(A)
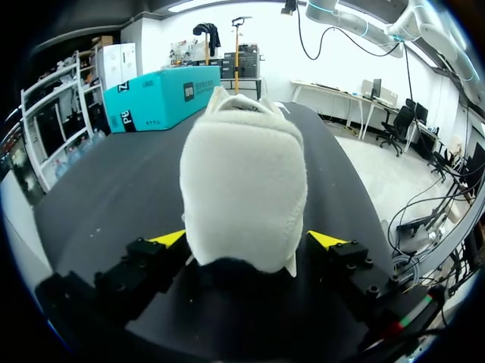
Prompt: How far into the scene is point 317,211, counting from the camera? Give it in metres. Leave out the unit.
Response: 0.17

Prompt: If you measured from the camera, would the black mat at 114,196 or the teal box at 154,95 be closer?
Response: black mat

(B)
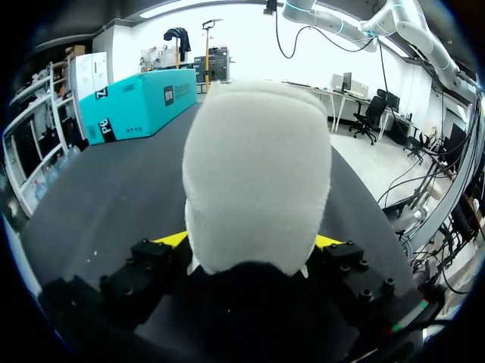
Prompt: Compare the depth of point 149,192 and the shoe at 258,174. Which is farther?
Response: point 149,192

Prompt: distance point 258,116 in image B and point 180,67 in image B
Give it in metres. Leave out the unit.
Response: 2.93

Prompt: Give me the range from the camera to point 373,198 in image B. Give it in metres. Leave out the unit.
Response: 0.18

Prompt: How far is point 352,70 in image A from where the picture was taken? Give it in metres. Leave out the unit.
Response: 2.00

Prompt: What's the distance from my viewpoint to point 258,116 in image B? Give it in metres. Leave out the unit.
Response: 0.04

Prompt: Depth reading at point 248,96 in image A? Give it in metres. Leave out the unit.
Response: 2.84

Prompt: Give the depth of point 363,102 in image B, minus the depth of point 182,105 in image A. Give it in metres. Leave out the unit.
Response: 1.82

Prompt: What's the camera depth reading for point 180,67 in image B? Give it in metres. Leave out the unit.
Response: 2.04

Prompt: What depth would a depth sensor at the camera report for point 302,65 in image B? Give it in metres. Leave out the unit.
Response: 2.35

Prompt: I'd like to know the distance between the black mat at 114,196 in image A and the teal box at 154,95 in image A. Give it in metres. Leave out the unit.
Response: 0.26

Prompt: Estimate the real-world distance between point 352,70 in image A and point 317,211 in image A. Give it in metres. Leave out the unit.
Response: 3.38

